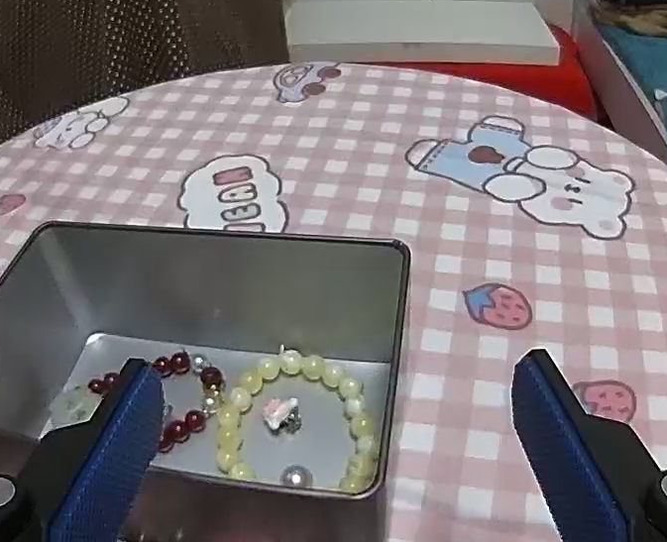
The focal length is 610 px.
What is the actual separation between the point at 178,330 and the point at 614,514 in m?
0.21

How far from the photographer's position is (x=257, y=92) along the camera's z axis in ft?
1.42

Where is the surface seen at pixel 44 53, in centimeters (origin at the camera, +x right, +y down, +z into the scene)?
(-45.7, -33.4, 84.2)

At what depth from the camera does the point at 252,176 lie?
14.03 inches

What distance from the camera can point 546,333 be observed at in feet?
0.84

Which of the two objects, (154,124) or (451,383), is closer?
(451,383)

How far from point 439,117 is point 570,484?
1.100 feet

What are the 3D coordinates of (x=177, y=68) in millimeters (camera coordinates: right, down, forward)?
(-225, -288, 828)

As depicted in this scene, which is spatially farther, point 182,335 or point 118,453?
point 182,335

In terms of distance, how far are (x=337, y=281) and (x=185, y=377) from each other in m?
0.08

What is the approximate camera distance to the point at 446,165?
1.156 feet

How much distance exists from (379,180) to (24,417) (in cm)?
22.6

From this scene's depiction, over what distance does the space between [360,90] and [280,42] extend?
863 mm

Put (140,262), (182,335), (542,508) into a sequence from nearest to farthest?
(542,508) < (140,262) < (182,335)

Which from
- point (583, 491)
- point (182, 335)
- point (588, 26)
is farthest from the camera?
point (588, 26)

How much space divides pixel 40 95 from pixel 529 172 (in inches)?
33.84

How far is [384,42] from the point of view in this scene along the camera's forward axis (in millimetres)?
1299

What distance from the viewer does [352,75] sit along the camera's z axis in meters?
0.44

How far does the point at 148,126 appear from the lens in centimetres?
41.3

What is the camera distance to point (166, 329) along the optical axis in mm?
255

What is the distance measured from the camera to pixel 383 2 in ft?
4.86

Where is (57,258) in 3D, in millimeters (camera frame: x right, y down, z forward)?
(-112, -4, 231)

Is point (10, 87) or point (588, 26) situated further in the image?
point (588, 26)
